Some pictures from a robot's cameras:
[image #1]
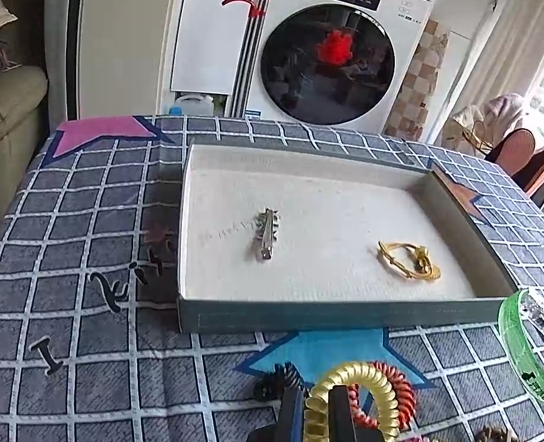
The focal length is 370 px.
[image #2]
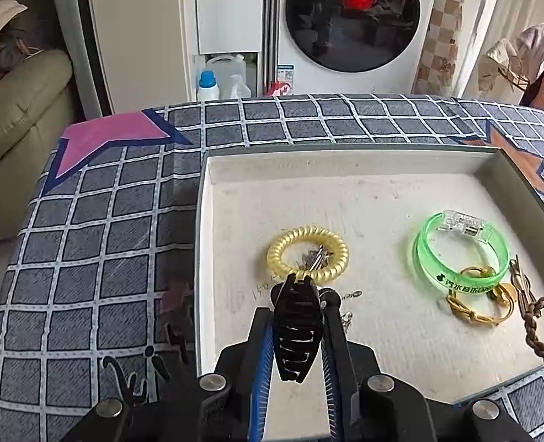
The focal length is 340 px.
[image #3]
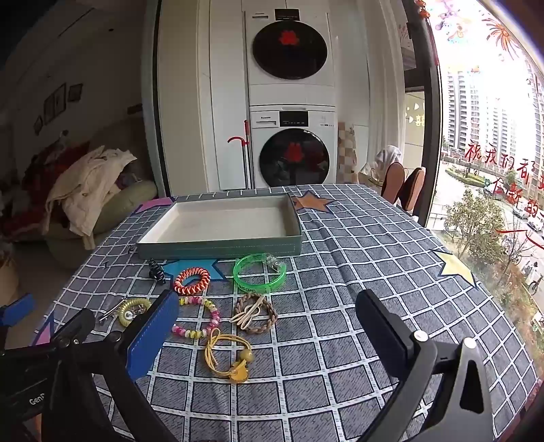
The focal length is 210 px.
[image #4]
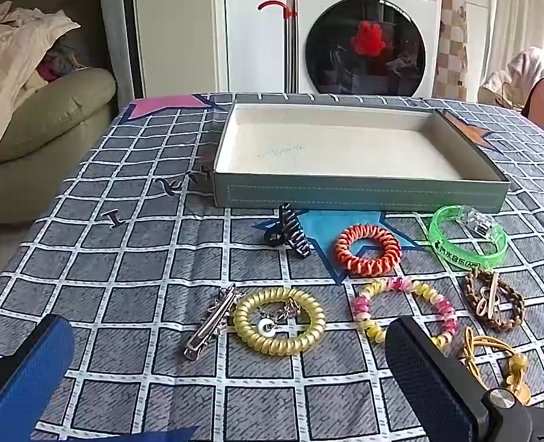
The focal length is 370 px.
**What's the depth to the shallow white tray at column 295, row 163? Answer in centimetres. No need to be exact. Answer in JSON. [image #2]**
{"value_cm": 28}

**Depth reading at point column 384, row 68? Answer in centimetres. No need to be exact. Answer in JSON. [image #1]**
{"value_cm": 129}

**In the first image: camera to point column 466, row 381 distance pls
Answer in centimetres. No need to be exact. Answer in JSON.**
{"value_cm": 23}

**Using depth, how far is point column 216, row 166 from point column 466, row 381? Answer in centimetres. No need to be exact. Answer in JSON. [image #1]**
{"value_cm": 31}

